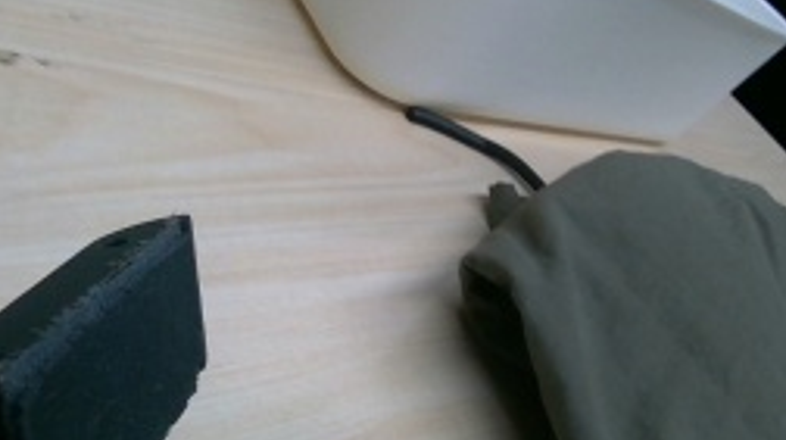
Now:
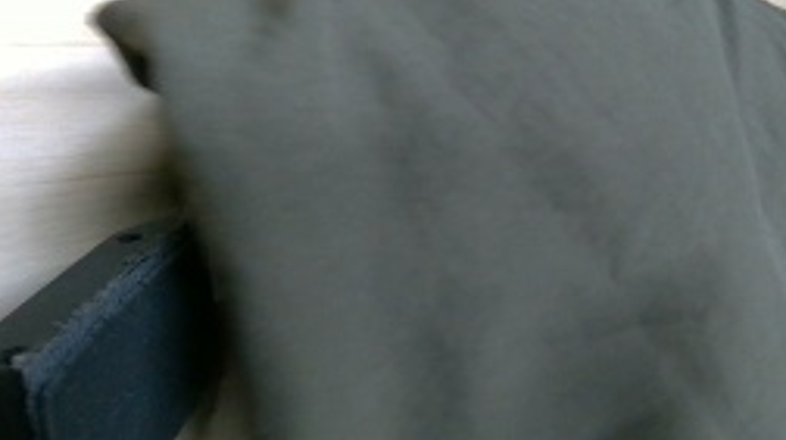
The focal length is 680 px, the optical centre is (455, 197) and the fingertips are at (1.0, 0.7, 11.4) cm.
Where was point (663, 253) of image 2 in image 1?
[751, 379]
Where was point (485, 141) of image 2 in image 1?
[649, 319]
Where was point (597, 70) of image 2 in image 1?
[703, 275]
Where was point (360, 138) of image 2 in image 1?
[590, 320]
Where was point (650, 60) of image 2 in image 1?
[732, 267]
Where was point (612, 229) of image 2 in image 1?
[722, 366]
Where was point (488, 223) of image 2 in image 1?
[660, 365]
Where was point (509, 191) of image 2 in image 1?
[665, 345]
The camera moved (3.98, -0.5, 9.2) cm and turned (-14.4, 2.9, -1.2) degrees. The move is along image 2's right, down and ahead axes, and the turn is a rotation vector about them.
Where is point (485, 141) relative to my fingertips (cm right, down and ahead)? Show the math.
Same point in image 1: (649, 319)
Lens distortion: small
With the camera's turn undone = (649, 319) rotated by (14.4, -2.9, 1.2) degrees = (609, 150)
Parallax in x = 609 - 485 = 124 px
Pixels from centre = 609 - 455 = 154 px
Depth = (focal length * move right - pixels from centre * move ahead) / parallax = (680 * 3.98 - 154 * 9.2) / 124 = (2706.4 - 1416.8) / 124 = 1289.6 / 124 = 10.4 cm
Right of the camera = (x - centre x) * depth / focal length = (485 - 455) * 10.4 / 680 = 0.5 cm
Down from the camera = (y - centre y) * depth / focal length = (141 - 197) * 10.4 / 680 = -0.9 cm
Offset = (right, down, depth) - fingertips = (0.5, -0.9, 10.4) - (1.0, 0.7, 11.4) = (-0.5, -1.6, -1.0) cm
Between the fingers? no
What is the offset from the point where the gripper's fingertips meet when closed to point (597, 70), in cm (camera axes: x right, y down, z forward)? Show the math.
Same point in image 1: (703, 275)
Lens distortion: small
With the camera's turn undone = (703, 275) rotated by (14.4, -2.9, 1.2) degrees = (665, 108)
Parallax in x = 665 - 597 = 68 px
Pixels from centre = 665 - 455 = 210 px
Depth = (focal length * move right - pixels from centre * move ahead) / parallax = (680 * 3.98 - 210 * 9.2) / 68 = (2706.4 - 1932) / 68 = 774.4 / 68 = 11.4 cm
Right of the camera = (x - centre x) * depth / focal length = (597 - 455) * 11.4 / 680 = 2.4 cm
Down from the camera = (y - centre y) * depth / focal length = (70 - 197) * 11.4 / 680 = -2.1 cm
Offset = (right, down, depth) - fingertips = (2.4, -2.1, 11.4) - (1.0, 0.7, 11.4) = (1.4, -2.8, 0.0) cm
Between the fingers? no
